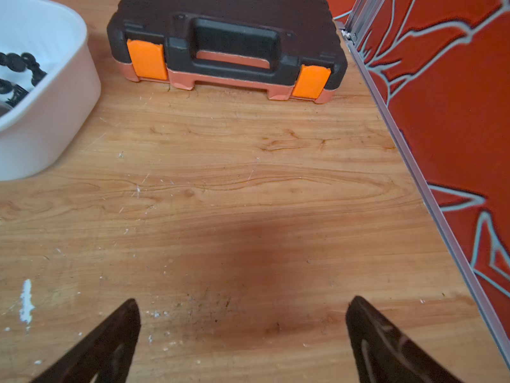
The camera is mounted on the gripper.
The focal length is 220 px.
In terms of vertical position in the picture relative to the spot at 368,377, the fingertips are further up.
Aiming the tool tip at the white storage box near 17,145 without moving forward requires 17.3 cm left and 4.1 cm up.
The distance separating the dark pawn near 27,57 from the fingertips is 30.9 cm.
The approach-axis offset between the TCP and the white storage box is 9.3 cm.
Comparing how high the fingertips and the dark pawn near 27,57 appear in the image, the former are lower.
